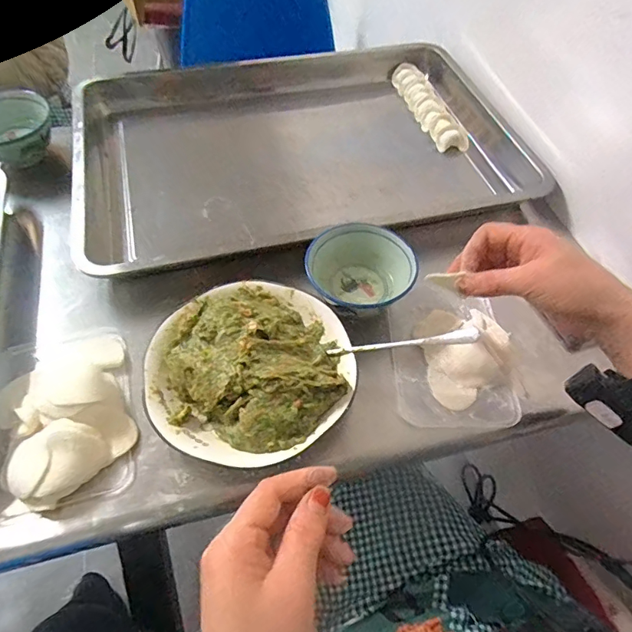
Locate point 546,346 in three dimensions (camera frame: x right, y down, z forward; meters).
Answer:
(0.251, 0.033, 0.498)

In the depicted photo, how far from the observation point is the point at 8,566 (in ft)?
1.22

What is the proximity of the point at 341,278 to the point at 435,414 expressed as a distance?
0.594 ft

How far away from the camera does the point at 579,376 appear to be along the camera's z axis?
402 millimetres

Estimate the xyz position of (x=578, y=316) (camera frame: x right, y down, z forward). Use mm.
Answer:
(209, 0, 363)

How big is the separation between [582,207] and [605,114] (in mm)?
110

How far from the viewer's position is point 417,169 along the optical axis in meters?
0.69

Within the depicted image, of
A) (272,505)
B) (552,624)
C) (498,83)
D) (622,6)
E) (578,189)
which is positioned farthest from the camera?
(498,83)

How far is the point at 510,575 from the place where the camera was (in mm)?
502

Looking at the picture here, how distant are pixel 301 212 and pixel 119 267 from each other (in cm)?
24.9

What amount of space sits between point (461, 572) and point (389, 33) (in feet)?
3.65

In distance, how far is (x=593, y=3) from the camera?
0.54 metres

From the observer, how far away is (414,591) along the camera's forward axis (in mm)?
485

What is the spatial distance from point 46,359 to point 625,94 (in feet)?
2.25

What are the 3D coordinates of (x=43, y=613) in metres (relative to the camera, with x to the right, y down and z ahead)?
(-0.584, 0.636, 0.980)

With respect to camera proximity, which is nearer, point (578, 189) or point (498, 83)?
point (578, 189)

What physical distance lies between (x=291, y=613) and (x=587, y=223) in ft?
1.86

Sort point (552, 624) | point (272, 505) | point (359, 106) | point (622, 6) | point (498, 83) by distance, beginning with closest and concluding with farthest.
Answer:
point (272, 505), point (552, 624), point (622, 6), point (498, 83), point (359, 106)

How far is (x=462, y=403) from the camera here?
0.45 metres

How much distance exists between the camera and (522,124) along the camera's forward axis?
0.68m

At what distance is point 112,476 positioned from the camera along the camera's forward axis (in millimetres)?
401

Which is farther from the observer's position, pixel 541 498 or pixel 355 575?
pixel 541 498

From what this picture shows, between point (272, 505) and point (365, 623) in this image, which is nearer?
point (272, 505)
